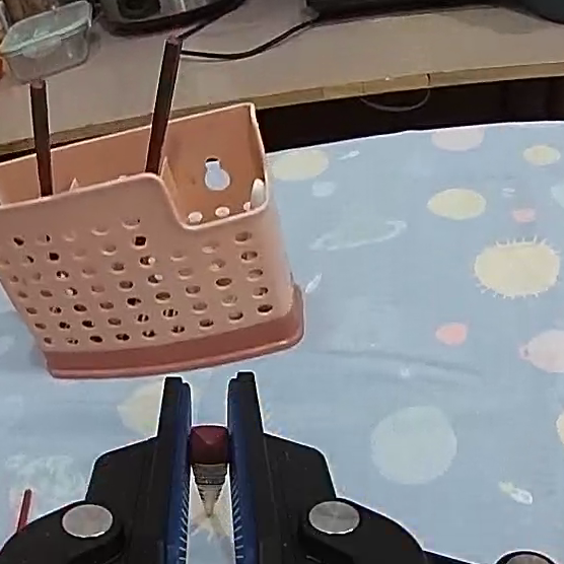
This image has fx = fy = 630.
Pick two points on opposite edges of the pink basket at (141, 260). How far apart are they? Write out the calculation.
Actual size ≈ 16.1 cm
Edges: (100, 138), (160, 373)
Apparent size = √((160 − 100)² + (373 − 138)²) = 243 px
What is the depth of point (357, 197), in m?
0.523
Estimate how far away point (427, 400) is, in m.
0.337
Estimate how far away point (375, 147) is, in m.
0.582
